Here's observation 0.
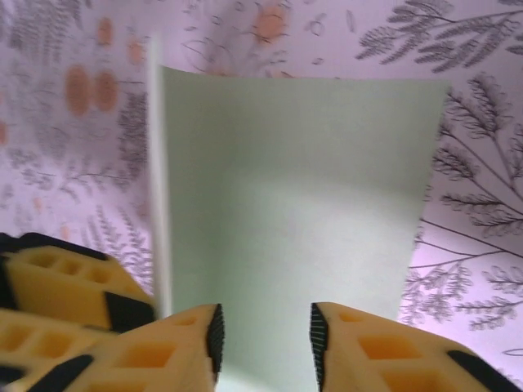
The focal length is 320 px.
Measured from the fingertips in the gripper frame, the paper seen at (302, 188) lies 0.02 m to the right, 0.01 m up and 0.07 m forward.
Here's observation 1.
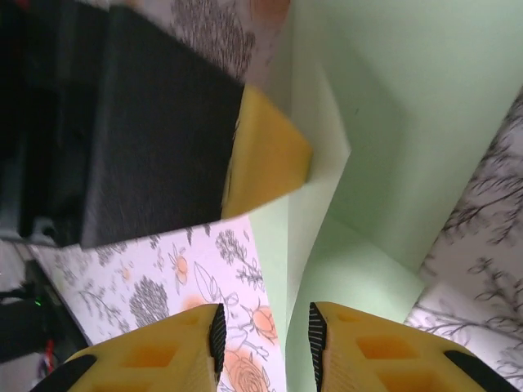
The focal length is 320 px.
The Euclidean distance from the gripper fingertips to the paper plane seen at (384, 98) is 0.09 m.
